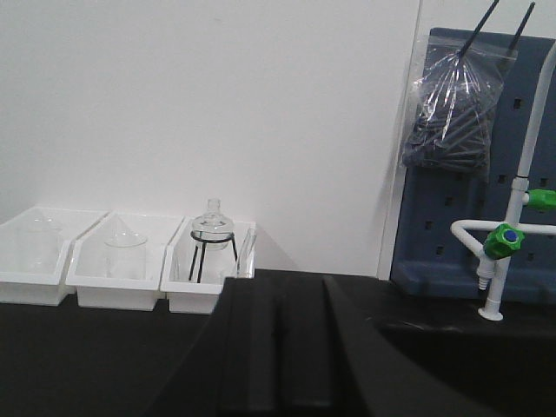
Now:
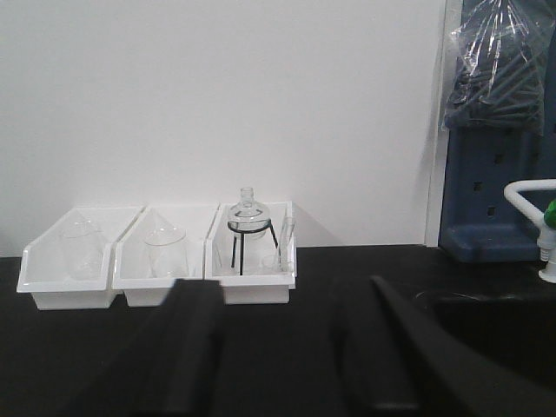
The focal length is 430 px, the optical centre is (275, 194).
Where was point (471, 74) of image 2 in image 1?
[428, 119]
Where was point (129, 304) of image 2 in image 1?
[80, 304]
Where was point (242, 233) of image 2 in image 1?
[204, 242]
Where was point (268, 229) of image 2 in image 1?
[229, 242]
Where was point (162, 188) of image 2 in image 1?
[129, 196]
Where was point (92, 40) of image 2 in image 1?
[82, 45]
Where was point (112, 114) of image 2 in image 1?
[90, 117]
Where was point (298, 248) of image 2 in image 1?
[257, 269]
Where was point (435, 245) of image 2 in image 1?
[387, 278]
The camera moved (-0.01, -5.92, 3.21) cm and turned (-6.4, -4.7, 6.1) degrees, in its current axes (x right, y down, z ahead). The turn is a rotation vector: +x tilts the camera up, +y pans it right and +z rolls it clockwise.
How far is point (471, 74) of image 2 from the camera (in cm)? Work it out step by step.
Match in image 1: (428, 119)
Lens distortion: small
Corrected for the turn = (428, 119) rotated by (6.4, 4.7, -6.1) degrees = (462, 46)
Disparity in y = 46 − 74 = -28 px
Pixels from centre = 46 − 194 = -148 px
Depth = (focal length × move down − pixels from centre × move ahead) ÷ disparity = (430 × (-5.92) − (-148) × 3.21) ÷ (-28) = (-2545.6 − (-475.08)) ÷ (-28) = -2070.52 ÷ (-28) = 73.9 cm
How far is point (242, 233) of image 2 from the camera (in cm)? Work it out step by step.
Match in image 1: (204, 242)
Lens distortion: small
Corrected for the turn = (204, 242) rotated by (6.4, 4.7, -6.1) degrees = (243, 199)
Disparity in y = 199 − 233 = -34 px
Pixels from centre = 199 − 194 = 5 px
Depth = (focal length × move down − pixels from centre × move ahead) ÷ disparity = (430 × (-5.92) − 5 × 3.21) ÷ (-34) = (-2545.6 − 16.05) ÷ (-34) = -2561.65 ÷ (-34) = 75.3 cm
